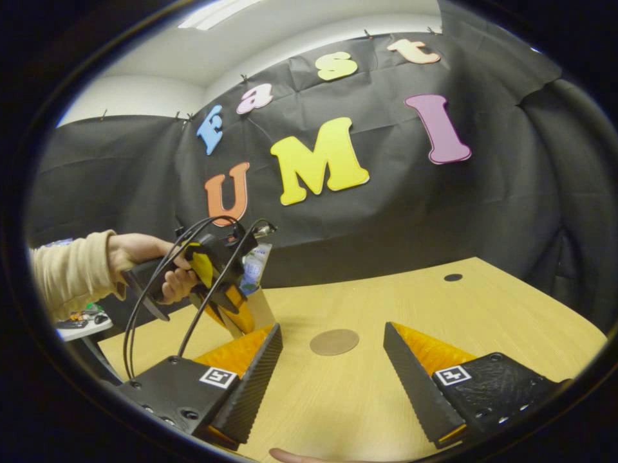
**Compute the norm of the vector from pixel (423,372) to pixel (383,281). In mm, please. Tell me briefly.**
The distance of pixel (423,372) from pixel (383,281) is about 572 mm.

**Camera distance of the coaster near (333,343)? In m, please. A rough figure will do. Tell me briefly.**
In camera coordinates, the coaster near (333,343) has a depth of 0.33 m.

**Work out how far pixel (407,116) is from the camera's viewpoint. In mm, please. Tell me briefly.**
From the lens, pixel (407,116) is about 519 mm away.

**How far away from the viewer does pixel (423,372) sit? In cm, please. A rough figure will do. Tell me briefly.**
The camera is separated from pixel (423,372) by 6 cm.

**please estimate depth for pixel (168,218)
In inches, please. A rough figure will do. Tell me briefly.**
Relative to the camera, pixel (168,218) sits at a depth of 41 in.

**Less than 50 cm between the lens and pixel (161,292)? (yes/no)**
Yes.

